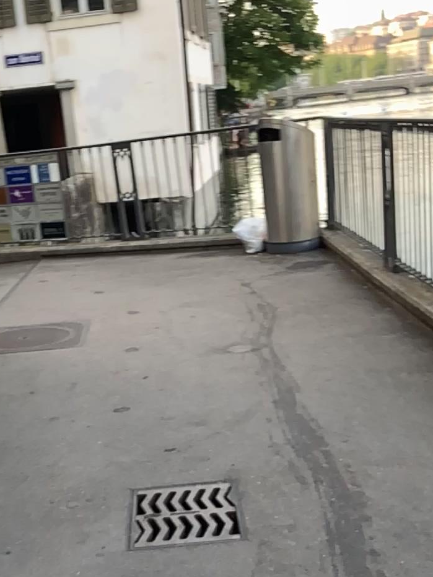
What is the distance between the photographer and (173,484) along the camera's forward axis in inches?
147

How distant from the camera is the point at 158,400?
189 inches

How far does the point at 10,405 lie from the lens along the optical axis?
16.1 feet

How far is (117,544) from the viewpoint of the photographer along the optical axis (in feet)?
10.6

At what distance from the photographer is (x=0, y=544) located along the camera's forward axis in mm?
3271

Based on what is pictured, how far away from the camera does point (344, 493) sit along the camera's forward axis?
11.4ft
